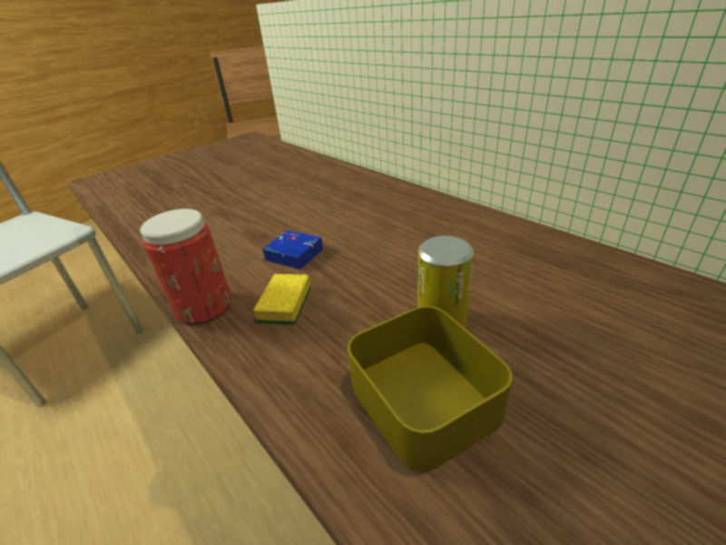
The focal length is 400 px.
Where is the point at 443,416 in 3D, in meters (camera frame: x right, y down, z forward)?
(0.086, 0.154, 0.424)

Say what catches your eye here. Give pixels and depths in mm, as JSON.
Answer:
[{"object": "can", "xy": [446, 275], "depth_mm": 462}, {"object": "box", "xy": [293, 249], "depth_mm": 692}, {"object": "jar", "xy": [187, 264], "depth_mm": 527}, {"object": "bin", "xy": [428, 385], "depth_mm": 459}]

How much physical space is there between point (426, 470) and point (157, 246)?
0.416 metres

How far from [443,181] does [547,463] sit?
79.1 centimetres

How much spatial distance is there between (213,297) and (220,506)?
0.720m

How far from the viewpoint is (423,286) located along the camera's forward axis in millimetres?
492

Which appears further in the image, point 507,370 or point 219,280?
point 219,280

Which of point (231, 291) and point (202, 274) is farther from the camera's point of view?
point (231, 291)

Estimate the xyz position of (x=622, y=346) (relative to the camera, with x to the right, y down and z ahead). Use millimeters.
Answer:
(322, 92, 489)

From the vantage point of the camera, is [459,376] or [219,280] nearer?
[459,376]

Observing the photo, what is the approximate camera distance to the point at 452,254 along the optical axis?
1.525 feet

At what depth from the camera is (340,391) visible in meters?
0.465

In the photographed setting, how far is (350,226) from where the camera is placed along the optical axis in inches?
31.58

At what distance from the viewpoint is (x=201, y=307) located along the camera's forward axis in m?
0.567

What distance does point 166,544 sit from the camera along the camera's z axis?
0.941 m

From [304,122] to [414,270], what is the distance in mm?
968

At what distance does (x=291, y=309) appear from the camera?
0.555 metres

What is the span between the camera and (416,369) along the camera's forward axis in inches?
18.89
